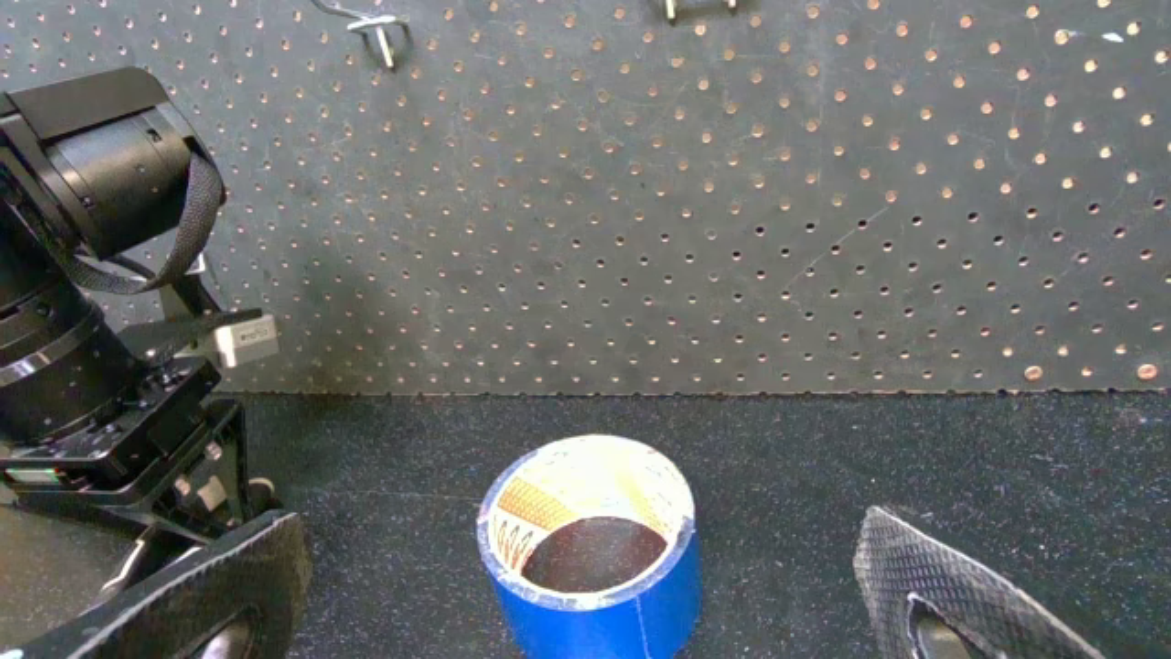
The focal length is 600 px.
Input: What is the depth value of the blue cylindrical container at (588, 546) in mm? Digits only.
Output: 289
